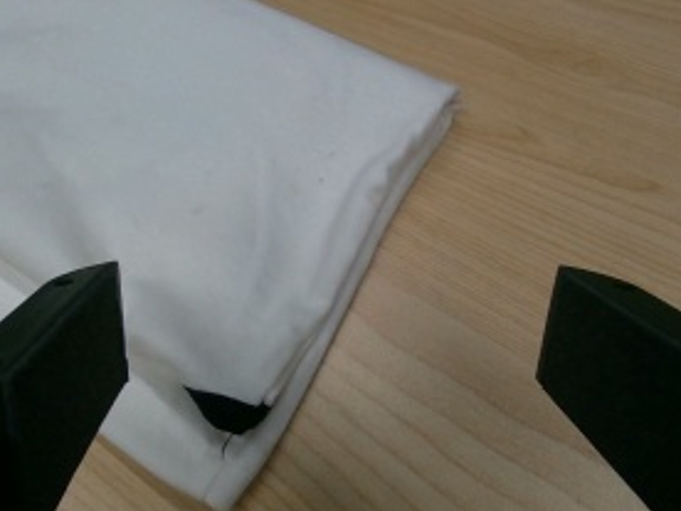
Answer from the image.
<question>Length of the straight line joining the surface at (529, 391) and the folded cloth @ (132, 146)? No need to be exact.</question>
<answer>169 millimeters.</answer>
<question>Of the two, the surface at (477, 307) and the surface at (462, 38), which is closest to the camera?</question>
<answer>The surface at (477, 307).</answer>
<question>Estimate the distance from the camera to the folded cloth @ (132, 146). No need to be exact.</question>
<answer>209 millimeters.</answer>
<question>Compare the depth of the surface at (331, 198) and the surface at (529, 391); which is closer to the camera?</question>
<answer>The surface at (529, 391).</answer>
<question>How far away from the viewer does the surface at (410, 137) sit? No need to be exact.</question>
<answer>215 millimeters.</answer>
<question>The surface at (183, 319) or the surface at (45, 35): which one is farther away from the camera?</question>
<answer>The surface at (45, 35).</answer>
<question>Can you estimate how far the surface at (183, 319) is from the surface at (45, 35)? No need to be exact.</question>
<answer>162 millimeters.</answer>
